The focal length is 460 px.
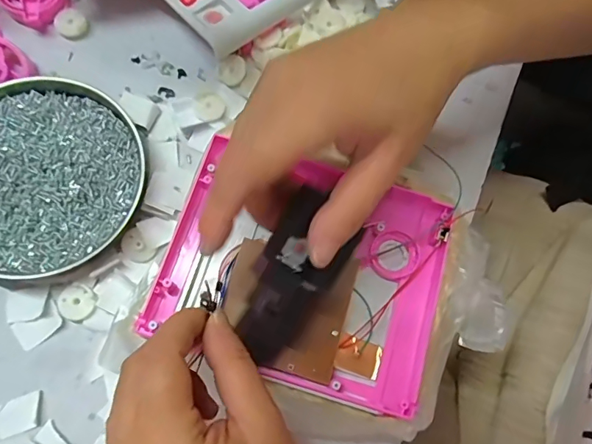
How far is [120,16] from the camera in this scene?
36.5 centimetres

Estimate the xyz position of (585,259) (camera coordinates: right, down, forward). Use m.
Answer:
(0.231, 0.030, 0.369)

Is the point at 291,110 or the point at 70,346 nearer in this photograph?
the point at 291,110

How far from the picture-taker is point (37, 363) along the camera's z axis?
29.0 cm

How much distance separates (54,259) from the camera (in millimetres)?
298

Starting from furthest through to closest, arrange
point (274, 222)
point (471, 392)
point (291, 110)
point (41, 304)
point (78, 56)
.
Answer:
point (471, 392)
point (78, 56)
point (41, 304)
point (274, 222)
point (291, 110)

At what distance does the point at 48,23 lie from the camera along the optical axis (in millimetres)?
352

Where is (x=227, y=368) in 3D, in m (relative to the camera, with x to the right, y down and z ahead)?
(-0.031, 0.067, 0.212)

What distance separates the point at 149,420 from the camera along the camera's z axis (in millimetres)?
178

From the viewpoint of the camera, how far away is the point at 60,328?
296 mm

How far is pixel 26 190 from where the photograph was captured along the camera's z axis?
30.6 cm

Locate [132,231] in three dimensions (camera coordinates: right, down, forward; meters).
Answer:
(-0.110, 0.006, 0.310)

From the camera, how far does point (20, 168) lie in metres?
0.306

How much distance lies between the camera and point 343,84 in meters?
0.186

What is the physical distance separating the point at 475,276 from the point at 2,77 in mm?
346

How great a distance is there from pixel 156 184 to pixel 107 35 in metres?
0.137

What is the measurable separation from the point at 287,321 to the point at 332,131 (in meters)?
0.127

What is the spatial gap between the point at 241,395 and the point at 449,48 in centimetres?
18.0

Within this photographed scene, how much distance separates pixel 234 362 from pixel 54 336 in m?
0.149

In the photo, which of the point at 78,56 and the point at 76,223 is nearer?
the point at 76,223

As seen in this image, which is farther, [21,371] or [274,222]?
[21,371]

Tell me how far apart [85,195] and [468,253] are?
255 mm

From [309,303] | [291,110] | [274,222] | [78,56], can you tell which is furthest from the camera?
[78,56]
